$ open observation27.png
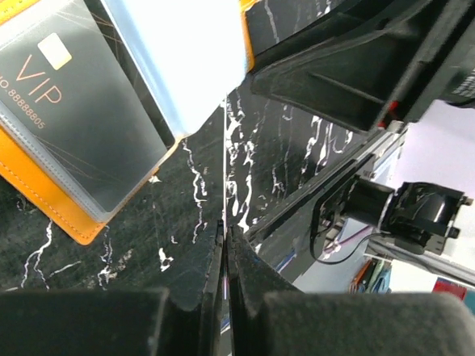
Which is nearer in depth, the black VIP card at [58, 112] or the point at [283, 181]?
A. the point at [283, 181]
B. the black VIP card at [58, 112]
B.
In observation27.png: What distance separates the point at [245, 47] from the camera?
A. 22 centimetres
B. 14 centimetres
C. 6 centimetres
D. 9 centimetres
A.
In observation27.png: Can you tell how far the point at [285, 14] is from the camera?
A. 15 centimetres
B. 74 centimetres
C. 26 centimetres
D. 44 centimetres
C.
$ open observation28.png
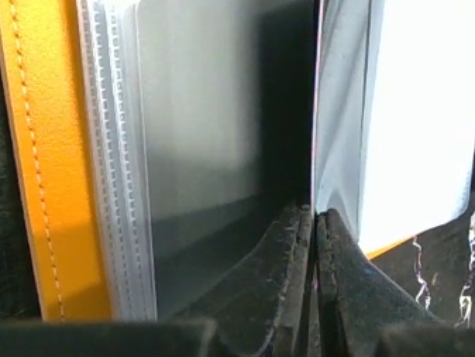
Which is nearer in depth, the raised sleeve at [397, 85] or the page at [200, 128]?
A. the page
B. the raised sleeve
A.
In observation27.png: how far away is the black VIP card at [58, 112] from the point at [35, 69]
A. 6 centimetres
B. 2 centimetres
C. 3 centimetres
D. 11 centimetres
B.
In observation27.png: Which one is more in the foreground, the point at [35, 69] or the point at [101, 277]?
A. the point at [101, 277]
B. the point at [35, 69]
B.
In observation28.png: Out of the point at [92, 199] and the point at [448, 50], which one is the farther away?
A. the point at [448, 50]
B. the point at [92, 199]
A.
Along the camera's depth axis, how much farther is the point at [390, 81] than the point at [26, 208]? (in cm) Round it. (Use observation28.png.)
4 centimetres
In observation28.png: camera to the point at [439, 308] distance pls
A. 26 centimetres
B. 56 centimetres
A.
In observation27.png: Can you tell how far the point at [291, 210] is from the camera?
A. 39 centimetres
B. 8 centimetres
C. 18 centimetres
A.
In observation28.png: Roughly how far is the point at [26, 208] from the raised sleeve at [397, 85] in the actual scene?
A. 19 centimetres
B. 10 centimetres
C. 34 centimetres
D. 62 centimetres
B.
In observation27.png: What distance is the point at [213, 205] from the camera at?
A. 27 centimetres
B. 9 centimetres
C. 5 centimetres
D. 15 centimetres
A.
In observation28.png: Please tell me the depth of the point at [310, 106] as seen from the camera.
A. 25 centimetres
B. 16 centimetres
B.
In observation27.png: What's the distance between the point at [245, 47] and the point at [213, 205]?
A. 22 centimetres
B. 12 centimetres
B.
